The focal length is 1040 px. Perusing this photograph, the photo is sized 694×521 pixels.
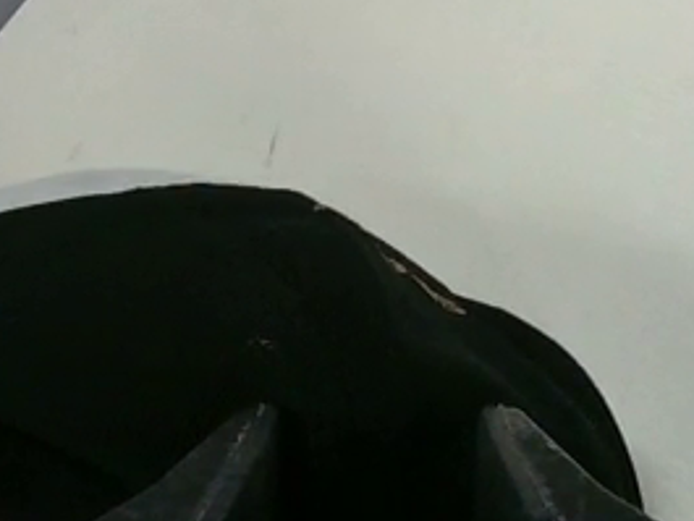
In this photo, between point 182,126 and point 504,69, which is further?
point 182,126

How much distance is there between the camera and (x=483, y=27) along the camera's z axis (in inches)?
19.07

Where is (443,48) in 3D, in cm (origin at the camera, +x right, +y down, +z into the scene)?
(4.6, -9.9, 48.6)

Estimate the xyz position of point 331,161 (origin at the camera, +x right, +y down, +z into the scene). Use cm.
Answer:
(-0.7, -4.6, 48.1)

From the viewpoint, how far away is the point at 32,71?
0.561 m

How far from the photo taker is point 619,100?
44.8cm

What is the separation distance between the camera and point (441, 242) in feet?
1.471

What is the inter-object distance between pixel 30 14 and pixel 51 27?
0.020 metres

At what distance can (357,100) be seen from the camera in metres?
0.490

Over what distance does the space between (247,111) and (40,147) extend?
11.5cm

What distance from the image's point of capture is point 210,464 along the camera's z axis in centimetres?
11.6

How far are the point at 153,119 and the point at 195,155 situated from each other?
0.035m

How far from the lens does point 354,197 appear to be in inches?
18.47

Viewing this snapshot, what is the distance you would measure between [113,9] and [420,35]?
176 mm

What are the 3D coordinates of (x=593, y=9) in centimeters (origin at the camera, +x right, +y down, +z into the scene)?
(11.3, -11.5, 46.9)

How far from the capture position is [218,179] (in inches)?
19.51

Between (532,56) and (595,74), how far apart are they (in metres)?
0.031

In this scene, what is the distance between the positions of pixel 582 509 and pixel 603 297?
12.96 inches

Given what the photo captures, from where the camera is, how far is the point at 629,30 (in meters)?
0.459
